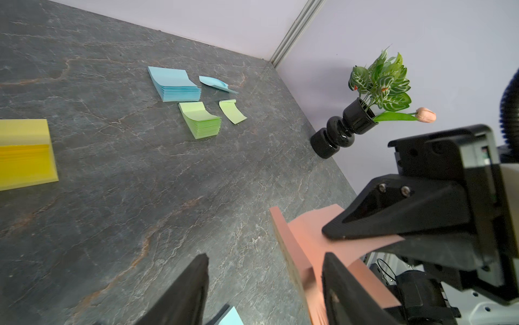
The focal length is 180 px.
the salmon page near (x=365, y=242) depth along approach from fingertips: 0.9 cm
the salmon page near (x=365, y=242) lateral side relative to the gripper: right
